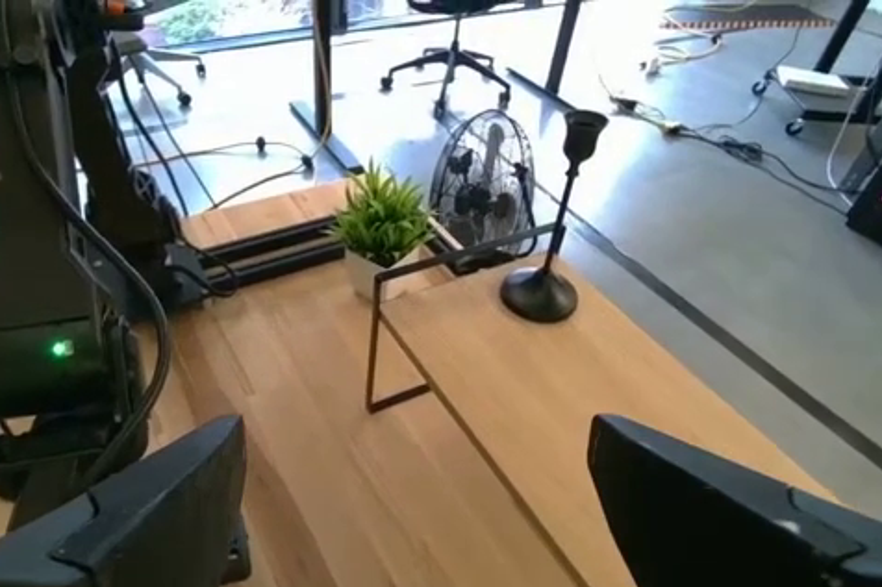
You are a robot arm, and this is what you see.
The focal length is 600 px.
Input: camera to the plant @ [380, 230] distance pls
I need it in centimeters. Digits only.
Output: 66.8
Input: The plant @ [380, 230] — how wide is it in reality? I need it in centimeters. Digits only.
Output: 10.3
